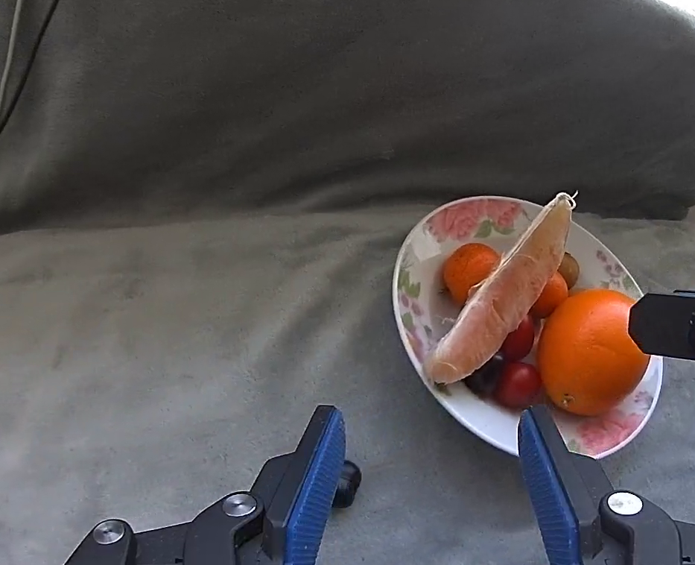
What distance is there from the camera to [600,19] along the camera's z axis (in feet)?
0.73

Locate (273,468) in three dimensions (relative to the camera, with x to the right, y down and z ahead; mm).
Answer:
(-17, 40, 94)

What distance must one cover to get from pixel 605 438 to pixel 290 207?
0.25 meters

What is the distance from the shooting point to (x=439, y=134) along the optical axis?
0.29 m

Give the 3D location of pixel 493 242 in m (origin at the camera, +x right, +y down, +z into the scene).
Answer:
(0.094, -0.026, 0.287)

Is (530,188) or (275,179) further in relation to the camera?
(530,188)

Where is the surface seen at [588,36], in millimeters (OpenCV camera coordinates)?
(146, -162, 233)

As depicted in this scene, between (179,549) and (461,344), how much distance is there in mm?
153

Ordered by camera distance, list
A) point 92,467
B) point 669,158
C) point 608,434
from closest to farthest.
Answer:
point 92,467, point 608,434, point 669,158

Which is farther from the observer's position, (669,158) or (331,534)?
(669,158)

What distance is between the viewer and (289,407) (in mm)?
219

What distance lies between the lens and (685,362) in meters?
0.27

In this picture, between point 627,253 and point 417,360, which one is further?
point 627,253

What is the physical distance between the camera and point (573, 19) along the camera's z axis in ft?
0.73

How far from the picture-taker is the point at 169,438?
0.20 meters

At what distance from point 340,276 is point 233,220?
79 millimetres

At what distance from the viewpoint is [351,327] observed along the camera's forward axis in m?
0.25

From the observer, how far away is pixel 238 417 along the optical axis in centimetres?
21.3

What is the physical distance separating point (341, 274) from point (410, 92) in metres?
0.12

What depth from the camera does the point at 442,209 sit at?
273mm

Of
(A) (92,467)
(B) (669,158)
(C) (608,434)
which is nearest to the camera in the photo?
(A) (92,467)

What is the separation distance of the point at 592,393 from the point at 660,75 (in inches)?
9.62

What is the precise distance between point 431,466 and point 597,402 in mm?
91
